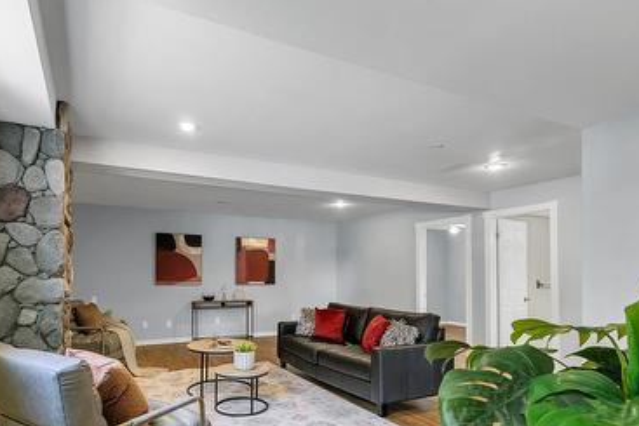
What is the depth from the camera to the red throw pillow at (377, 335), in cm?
420.7
